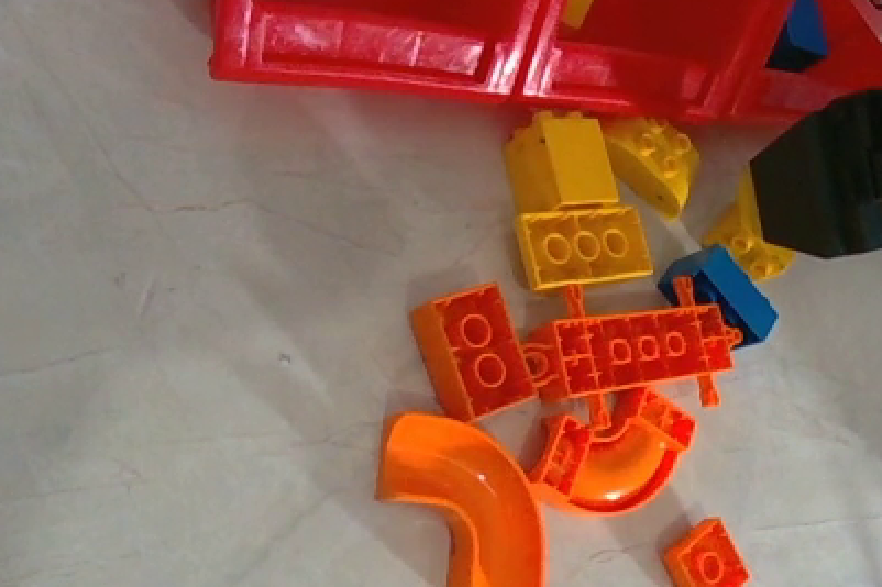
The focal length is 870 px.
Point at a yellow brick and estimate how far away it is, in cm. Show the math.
Position in the image: (652, 154)
Edges: (609, 122), (689, 188)
Size in the image = sqrt((689 - 609)^2 + (188 - 122)^2) = 104 px
Physical size ≈ 5.1 cm
Depth = focal length * physical size / size in the image = 870 * 5.1 / 104 = 42.7 cm
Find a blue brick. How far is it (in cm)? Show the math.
Position in the image: (720, 284)
Edges: (682, 260), (762, 339)
Size in the image = sqrt((762 - 682)^2 + (339 - 260)^2) = 112 px
Physical size ≈ 5.2 cm
Depth = focal length * physical size / size in the image = 870 * 5.2 / 112 = 40.4 cm
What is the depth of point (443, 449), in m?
0.319
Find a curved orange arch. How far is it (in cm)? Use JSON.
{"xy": [441, 462], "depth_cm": 31.9}
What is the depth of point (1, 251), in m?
0.268
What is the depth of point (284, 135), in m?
0.330
